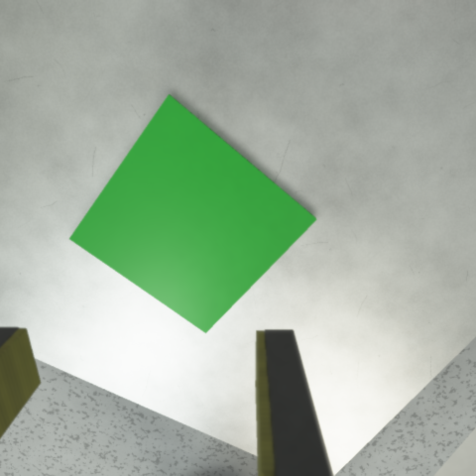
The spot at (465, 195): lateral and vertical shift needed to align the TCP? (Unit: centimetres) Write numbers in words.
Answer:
fifteen centimetres to the right and two centimetres up
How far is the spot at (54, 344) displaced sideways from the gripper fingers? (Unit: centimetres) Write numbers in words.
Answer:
eleven centimetres to the left
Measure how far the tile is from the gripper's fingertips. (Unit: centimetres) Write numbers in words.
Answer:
twelve centimetres
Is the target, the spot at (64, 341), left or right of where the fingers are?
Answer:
left
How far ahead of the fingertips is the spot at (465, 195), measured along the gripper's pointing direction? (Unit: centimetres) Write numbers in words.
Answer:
twelve centimetres
